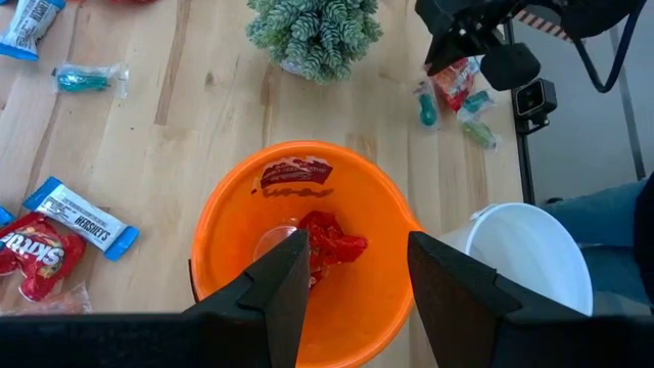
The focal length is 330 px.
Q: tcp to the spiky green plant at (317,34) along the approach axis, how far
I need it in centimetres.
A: 25.9 cm
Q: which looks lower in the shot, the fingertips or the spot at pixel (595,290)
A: the spot at pixel (595,290)
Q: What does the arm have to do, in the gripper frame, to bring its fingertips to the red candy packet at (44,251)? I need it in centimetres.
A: left: 25.2 cm, down: 9.1 cm, forward: 14.5 cm
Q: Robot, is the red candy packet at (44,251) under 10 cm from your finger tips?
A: nope
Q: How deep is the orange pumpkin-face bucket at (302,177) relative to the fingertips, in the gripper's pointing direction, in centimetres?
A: 18.2 cm
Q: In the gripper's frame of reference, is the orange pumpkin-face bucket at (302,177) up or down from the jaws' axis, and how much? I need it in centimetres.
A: down: 3.6 cm
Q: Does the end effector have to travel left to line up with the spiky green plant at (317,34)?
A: yep
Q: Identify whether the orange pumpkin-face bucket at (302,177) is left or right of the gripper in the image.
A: left
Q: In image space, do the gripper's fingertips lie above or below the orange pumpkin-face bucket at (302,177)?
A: below
